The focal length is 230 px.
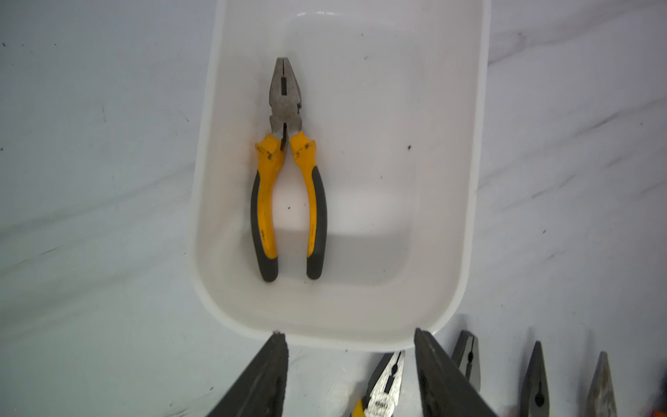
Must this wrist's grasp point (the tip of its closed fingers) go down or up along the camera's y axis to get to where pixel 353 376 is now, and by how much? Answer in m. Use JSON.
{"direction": "down", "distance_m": 0.081}

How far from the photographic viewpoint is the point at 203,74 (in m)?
0.197

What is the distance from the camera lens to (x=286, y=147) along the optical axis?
0.640 feet

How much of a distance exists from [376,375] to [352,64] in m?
0.245

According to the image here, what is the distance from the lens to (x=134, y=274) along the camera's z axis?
191 millimetres

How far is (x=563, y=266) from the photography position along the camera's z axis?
206 millimetres

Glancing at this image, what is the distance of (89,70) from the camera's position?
193 mm

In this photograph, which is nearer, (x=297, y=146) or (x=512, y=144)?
(x=297, y=146)

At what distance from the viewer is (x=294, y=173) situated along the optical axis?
197 millimetres

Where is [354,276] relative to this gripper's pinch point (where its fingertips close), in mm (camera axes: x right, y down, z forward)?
(8, 3, 102)

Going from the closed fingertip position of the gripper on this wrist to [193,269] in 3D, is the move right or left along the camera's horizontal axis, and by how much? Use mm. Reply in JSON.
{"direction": "left", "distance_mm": 86}

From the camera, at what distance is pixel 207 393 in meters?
0.191

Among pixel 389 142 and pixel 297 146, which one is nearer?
pixel 297 146

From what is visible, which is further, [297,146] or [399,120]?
[399,120]

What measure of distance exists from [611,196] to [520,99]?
116mm

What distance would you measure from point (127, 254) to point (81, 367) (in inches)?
3.57

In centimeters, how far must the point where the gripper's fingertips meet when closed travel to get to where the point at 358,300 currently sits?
10.5

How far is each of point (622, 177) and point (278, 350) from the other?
310 mm

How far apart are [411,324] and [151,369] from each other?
211mm

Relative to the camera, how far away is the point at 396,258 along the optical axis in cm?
20.0

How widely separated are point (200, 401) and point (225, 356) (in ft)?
0.127

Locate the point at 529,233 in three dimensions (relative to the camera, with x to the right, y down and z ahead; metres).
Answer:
(0.162, 0.020, 0.205)

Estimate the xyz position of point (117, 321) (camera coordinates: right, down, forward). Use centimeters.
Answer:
(-18.4, 8.5, 19.0)

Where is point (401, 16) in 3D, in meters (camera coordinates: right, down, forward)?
(0.049, -0.157, 0.204)

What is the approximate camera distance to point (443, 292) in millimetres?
149
